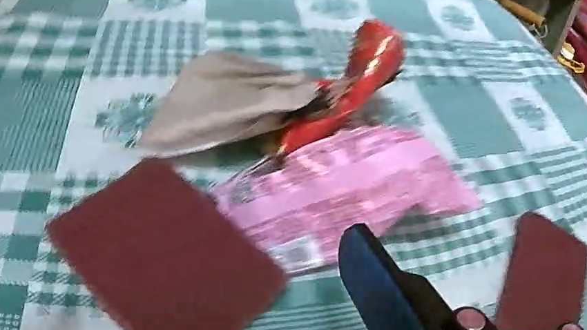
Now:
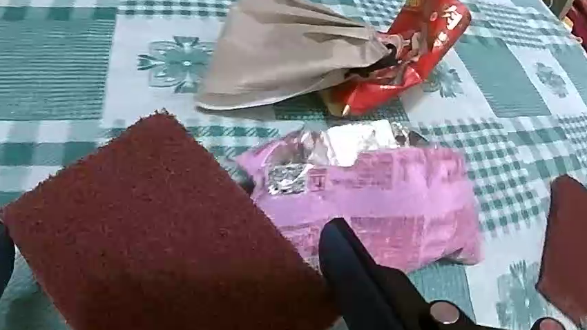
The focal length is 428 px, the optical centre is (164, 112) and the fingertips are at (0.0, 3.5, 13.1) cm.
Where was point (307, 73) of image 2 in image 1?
[238, 119]
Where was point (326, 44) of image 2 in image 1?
[260, 92]
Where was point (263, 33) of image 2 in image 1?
[206, 89]
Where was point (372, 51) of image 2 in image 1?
[301, 95]
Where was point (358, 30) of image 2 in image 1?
[290, 77]
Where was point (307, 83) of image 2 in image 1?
[240, 128]
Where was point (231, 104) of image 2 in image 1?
[170, 154]
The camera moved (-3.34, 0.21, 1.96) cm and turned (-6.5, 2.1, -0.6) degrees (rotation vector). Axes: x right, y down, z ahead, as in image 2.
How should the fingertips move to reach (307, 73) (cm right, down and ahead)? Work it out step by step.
Match in image 1: (238, 119)
Lens distortion: small
Without the rotation = (238, 119) rotated by (6.5, -2.1, 0.6) degrees = (222, 71)
Disparity in x = 222 - 307 = -85 px
Pixels from centre = 222 - 164 = 58 px
Depth = (focal length × move right - pixels from centre × move ahead) / disparity = (428 × (-3.34) - 58 × 1.96) / (-85) = (-1429.52 - 113.68) / (-85) = -1543.2 / (-85) = 18.2 cm
Right of the camera ≈ 6.3 cm
Down from the camera ≈ -1.7 cm
From the fingertips = (right, down, depth) - fingertips = (6.3, -1.7, 18.2) - (0.0, 3.5, 13.1) = (6.3, -5.2, 5.1) cm
Between the fingers? no
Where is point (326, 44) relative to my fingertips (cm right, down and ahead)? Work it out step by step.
Match in image 1: (260, 92)
Lens distortion: too large to triangulate
Estimated depth ≈ 17.8 cm
Right of the camera ≈ 7.2 cm
Down from the camera ≈ -3.0 cm
From the fingertips = (right, down, depth) - fingertips = (7.2, -3.0, 17.8) - (0.0, 3.5, 13.1) = (7.2, -6.5, 4.7) cm
Between the fingers? no
